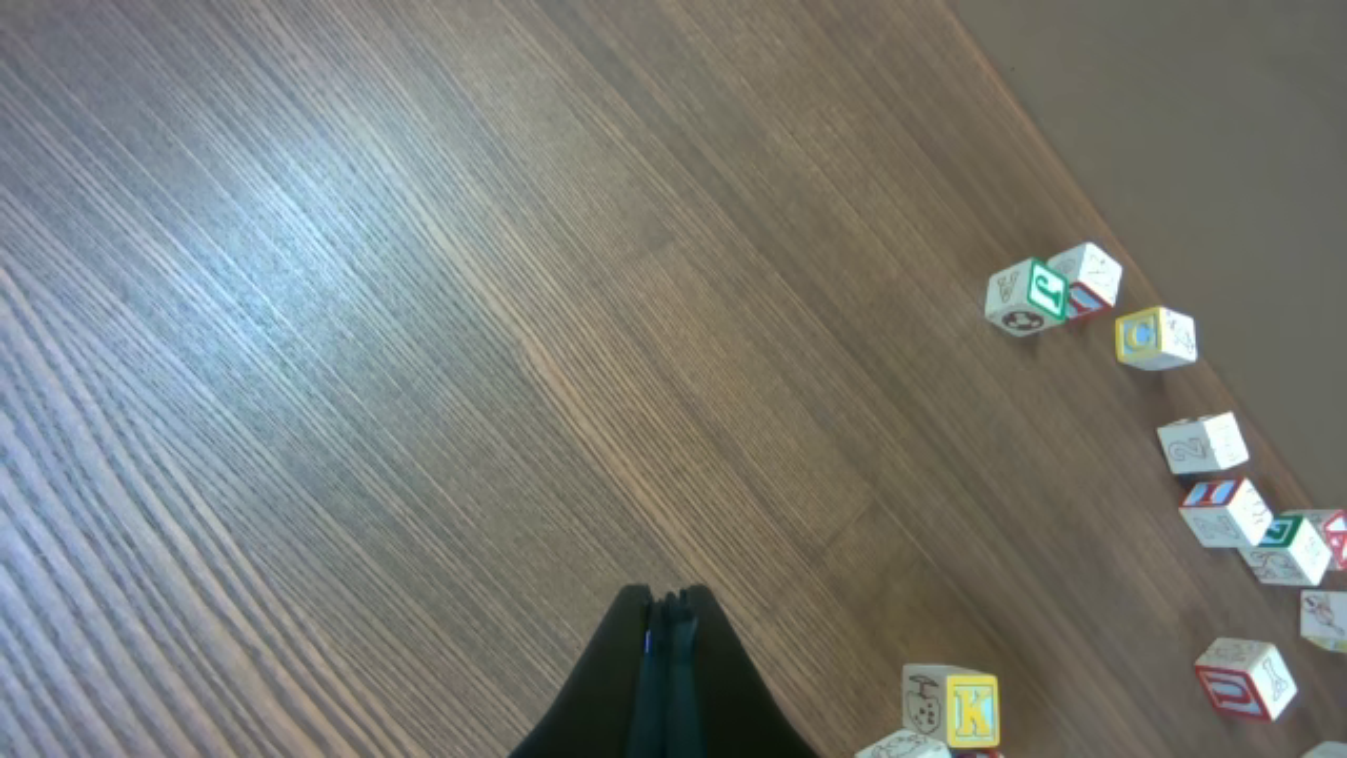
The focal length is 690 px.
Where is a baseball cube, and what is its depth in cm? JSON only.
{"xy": [1152, 333], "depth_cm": 41.5}
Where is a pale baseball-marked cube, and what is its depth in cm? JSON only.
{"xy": [1247, 681], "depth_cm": 37.2}
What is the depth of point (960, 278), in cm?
39.7
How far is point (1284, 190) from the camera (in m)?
0.385
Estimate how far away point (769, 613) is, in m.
0.307
